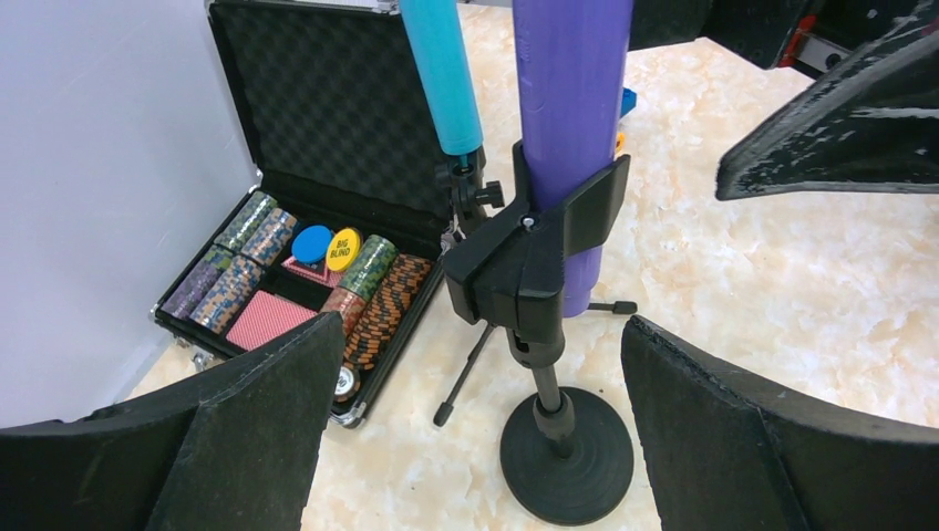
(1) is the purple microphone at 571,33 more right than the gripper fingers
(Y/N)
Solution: Y
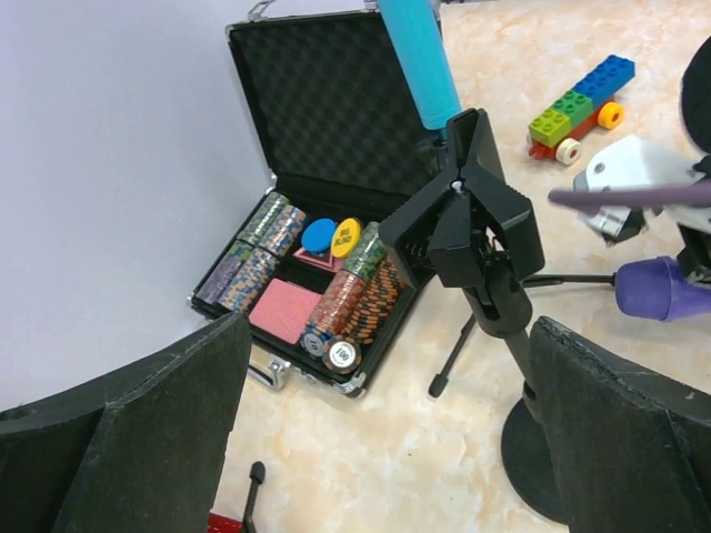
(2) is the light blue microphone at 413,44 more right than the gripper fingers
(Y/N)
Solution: Y
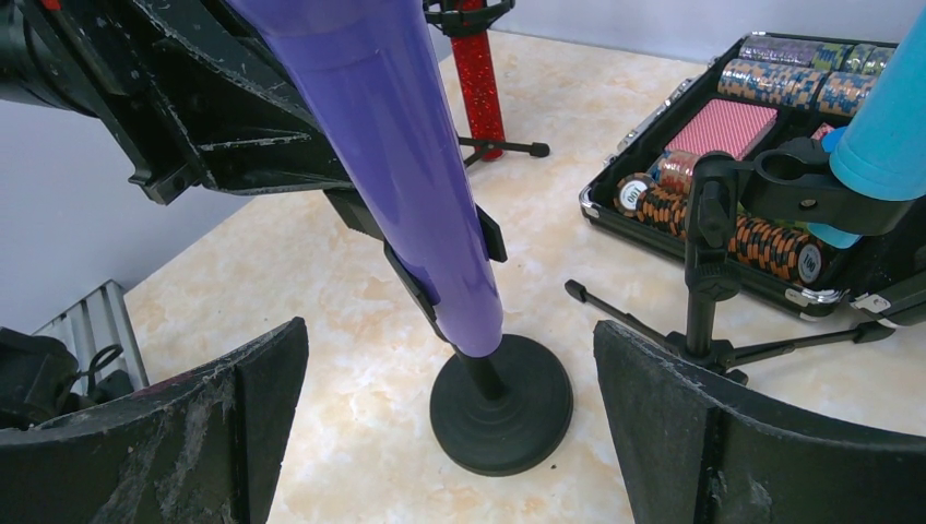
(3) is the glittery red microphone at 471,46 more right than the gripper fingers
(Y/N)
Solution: Y
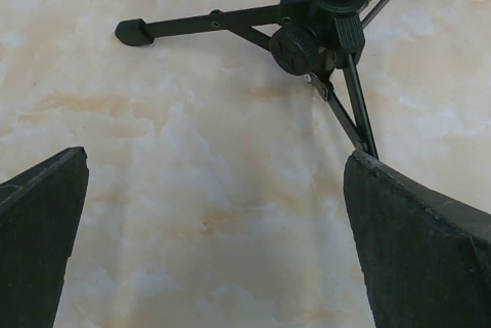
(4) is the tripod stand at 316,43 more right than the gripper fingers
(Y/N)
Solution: Y
